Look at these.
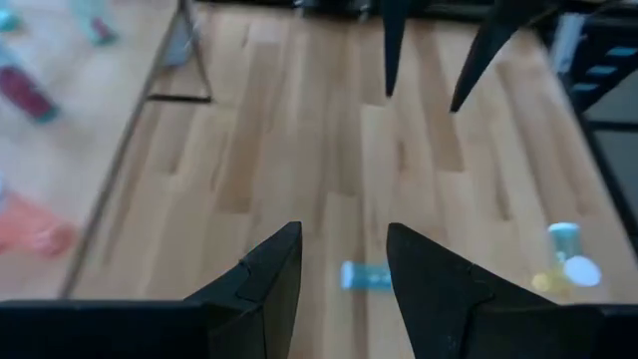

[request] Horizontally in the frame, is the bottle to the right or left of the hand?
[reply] left
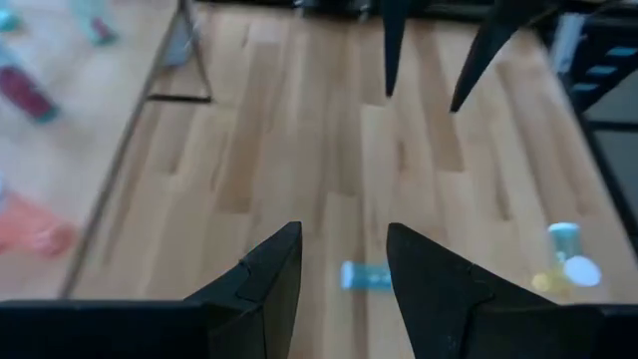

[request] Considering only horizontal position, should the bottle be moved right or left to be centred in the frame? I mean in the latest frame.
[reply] right
